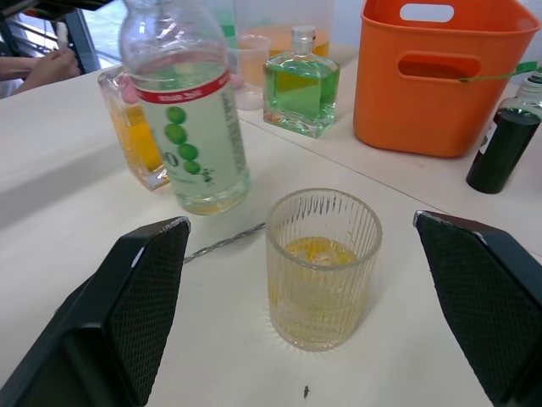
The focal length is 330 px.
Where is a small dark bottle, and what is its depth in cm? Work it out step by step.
Position in the image: (518, 118)
Edge pixels: (493, 122), (528, 142)
Apparent size = sqrt((528 - 493)^2 + (142 - 122)^2) = 40 px
True size: about 3.7 cm
Distance from the camera = focal length * true size / apparent size = 330 * 3.7 / 40 = 30.5 cm
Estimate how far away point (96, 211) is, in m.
0.342
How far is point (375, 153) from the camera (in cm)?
41.6
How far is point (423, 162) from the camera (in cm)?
39.8
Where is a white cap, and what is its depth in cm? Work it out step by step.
Position in the image: (303, 34)
Edge pixels: (292, 34), (315, 34)
Apparent size = 315 - 292 = 23 px
True size: about 2.8 cm
Distance from the camera = focal length * true size / apparent size = 330 * 2.8 / 23 = 40.2 cm
